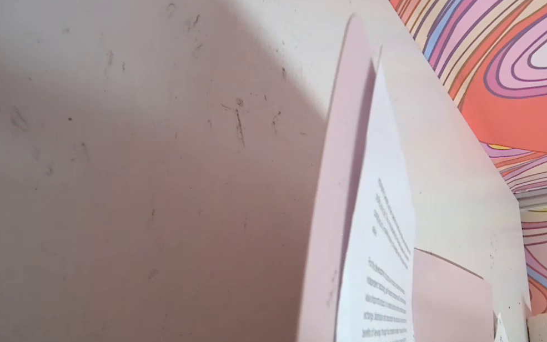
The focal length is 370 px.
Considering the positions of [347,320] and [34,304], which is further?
[34,304]

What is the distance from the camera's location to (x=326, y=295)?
86 mm

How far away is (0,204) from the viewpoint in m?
0.12

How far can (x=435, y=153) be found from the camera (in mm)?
395

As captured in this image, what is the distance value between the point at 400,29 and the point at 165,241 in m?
0.34

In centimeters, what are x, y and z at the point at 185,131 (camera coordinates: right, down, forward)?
(-3.5, -1.4, 16.5)

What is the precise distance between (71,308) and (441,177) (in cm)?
37.4

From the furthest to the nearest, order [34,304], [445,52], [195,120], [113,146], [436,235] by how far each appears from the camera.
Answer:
[445,52], [436,235], [195,120], [113,146], [34,304]

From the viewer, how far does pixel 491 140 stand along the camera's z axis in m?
0.64

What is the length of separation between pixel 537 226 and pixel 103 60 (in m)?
0.95

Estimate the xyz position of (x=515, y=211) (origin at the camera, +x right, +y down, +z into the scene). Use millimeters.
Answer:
(509, 79, 712)

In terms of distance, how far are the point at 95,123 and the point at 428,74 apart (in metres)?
0.39

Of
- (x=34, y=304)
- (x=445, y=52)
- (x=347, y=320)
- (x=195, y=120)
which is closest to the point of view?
(x=347, y=320)

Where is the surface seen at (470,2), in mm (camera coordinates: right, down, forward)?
(223, -175, 412)

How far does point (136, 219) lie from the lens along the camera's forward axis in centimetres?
14.1

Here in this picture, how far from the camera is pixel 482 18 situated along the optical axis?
429 mm

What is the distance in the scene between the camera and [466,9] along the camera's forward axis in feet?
1.38

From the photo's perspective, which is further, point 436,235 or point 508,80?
point 508,80

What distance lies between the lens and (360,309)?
102 mm

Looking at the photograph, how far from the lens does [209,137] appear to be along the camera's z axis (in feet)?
0.57

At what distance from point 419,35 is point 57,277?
1.502 ft

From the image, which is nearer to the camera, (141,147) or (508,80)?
(141,147)
